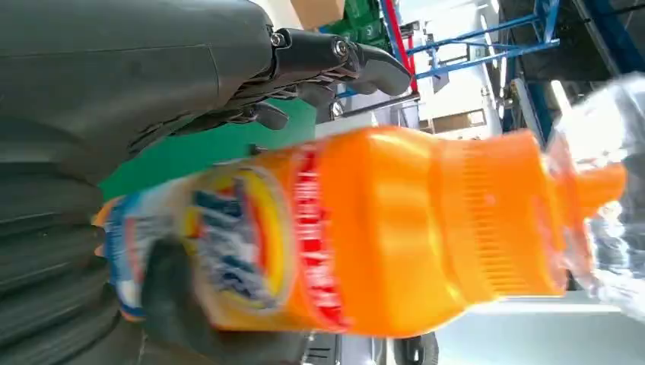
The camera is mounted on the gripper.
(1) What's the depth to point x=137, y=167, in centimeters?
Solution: Close to 36.4cm.
